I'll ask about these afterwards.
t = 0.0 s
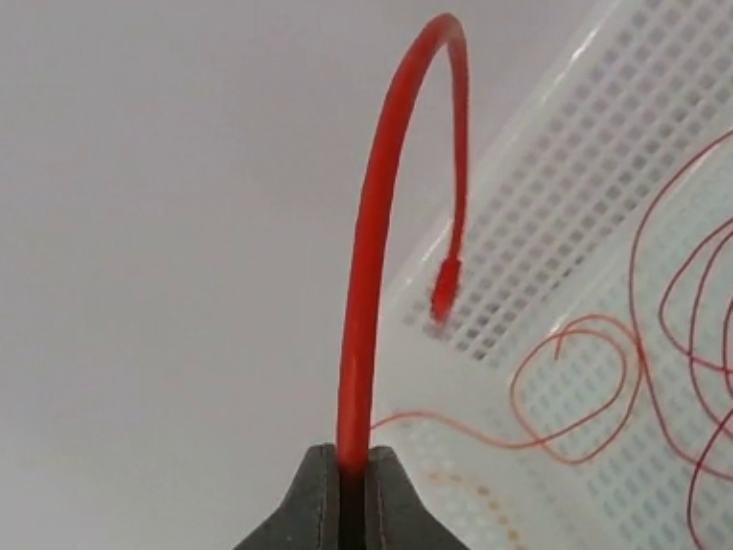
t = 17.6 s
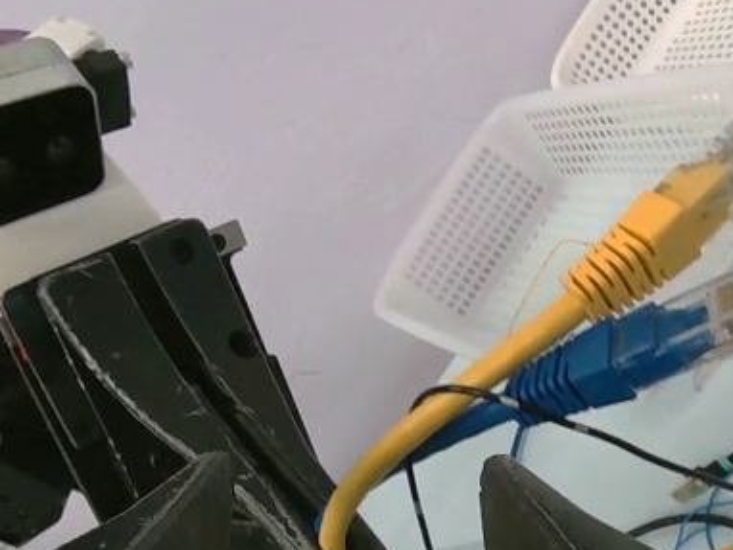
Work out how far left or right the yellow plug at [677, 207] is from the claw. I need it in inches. 2.0 inches to the right
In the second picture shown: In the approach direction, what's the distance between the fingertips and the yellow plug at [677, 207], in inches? 0.6 inches
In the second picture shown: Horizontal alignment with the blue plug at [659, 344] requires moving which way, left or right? Right
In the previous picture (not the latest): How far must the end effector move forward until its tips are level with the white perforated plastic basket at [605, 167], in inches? 11.0 inches
